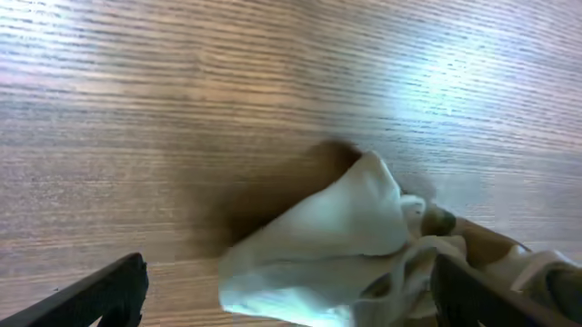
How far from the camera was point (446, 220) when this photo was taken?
6.00 inches

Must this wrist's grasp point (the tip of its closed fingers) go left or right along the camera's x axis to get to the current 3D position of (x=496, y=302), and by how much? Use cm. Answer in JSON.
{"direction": "right", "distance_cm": 4.8}

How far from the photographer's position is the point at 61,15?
10.5 cm

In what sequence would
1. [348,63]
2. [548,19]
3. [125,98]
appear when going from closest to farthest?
[125,98] → [348,63] → [548,19]

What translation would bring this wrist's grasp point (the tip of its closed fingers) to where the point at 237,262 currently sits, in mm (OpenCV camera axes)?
(-26, 15, 52)

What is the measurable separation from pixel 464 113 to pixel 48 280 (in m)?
0.24

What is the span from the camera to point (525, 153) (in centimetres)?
20.5

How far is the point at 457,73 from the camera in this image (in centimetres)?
16.2

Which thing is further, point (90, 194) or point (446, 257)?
point (90, 194)

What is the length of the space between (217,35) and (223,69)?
14mm

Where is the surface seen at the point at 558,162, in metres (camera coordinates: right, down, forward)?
(0.200, -0.002, 0.219)

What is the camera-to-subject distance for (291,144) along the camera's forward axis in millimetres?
151

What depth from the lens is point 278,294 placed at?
142mm

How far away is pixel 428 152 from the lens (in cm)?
17.9

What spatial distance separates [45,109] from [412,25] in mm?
165

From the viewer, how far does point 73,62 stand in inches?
4.39

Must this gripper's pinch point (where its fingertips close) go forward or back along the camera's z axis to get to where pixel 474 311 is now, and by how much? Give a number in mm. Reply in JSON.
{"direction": "back", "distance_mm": 20}

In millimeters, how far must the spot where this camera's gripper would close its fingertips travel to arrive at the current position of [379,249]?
60

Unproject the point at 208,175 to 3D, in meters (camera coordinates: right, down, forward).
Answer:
(-0.041, 0.006, 0.145)

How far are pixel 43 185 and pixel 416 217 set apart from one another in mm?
172

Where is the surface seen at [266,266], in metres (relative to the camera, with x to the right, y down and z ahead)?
(-0.012, 0.049, 0.142)

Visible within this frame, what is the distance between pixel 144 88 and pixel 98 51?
2.0 centimetres

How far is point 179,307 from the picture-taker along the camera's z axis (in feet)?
0.57

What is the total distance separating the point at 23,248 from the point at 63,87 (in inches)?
3.13

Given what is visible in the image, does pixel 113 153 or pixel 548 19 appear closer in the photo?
pixel 113 153

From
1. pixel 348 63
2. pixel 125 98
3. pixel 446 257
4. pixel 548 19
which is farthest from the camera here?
pixel 548 19

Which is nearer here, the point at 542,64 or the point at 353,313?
the point at 353,313
